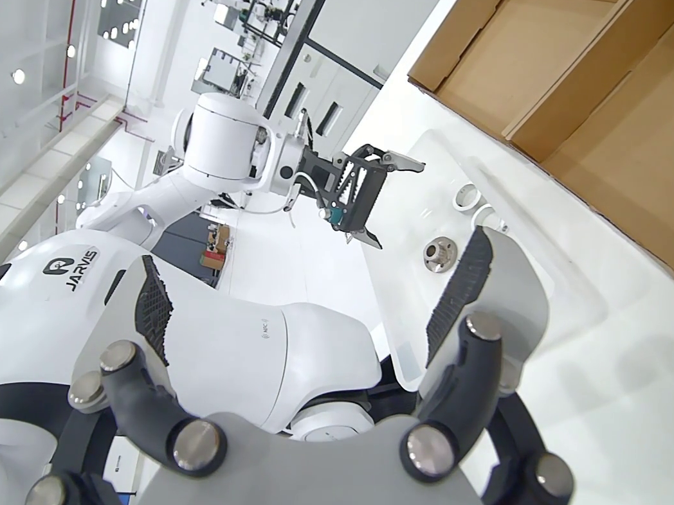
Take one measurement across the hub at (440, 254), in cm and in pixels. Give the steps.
True size ≈ 5.4 cm
Edge pixels: (440, 237), (440, 273)
Size in pixels = 273 - 237 = 36 px
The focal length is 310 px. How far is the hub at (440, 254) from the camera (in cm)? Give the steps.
Depth = focal length · true size / size in pixels = 310 · 5.4 / 36 = 46.5 cm
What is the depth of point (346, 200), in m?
0.289
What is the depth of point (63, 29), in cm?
460.2
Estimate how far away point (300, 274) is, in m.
2.859
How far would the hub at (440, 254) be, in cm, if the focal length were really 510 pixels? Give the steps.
Depth = focal length · true size / size in pixels = 510 · 5.4 / 36 = 76.5 cm
